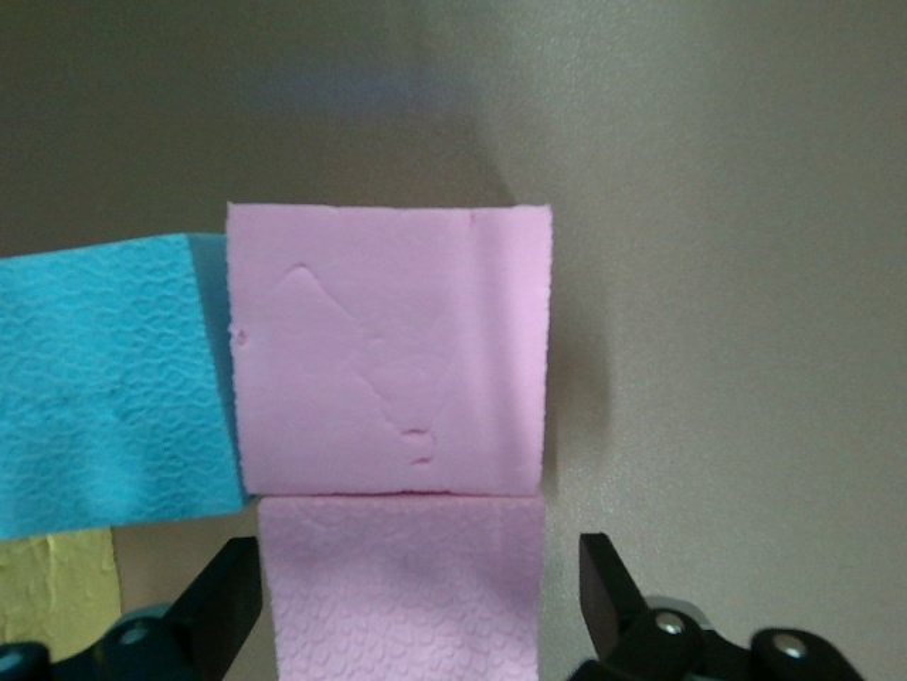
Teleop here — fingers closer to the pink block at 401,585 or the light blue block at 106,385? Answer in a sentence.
Between the light blue block at 106,385 and the pink block at 401,585, the end-of-arm tool is nearest to the pink block.
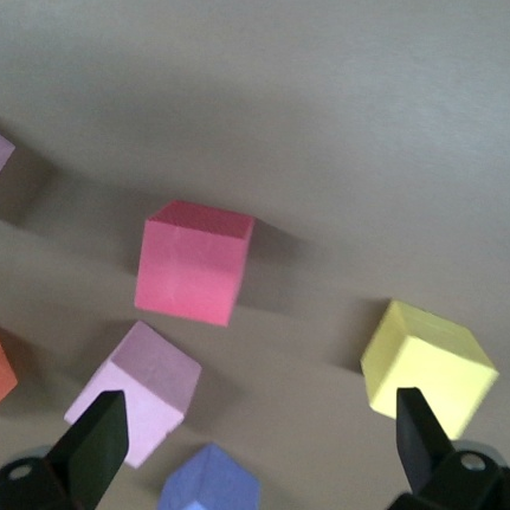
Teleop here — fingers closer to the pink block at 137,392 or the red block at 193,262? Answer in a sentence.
Between the red block at 193,262 and the pink block at 137,392, the end-of-arm tool is nearest to the red block.
